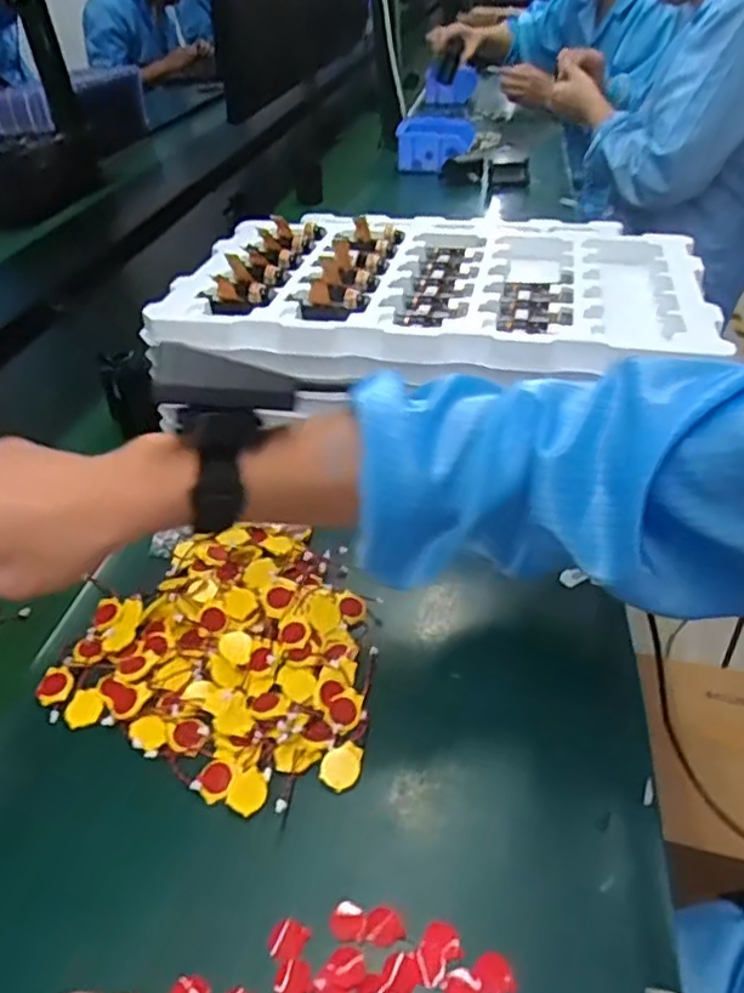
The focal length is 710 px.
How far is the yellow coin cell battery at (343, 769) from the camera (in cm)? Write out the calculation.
Opposite edges: (342, 743), (342, 792)
Physical size ≈ 2.5 cm
Apparent size = 792 − 743 = 49 px
Distance = focal length × physical size / apparent size = 710 × 2.5 / 49 = 36.2 cm
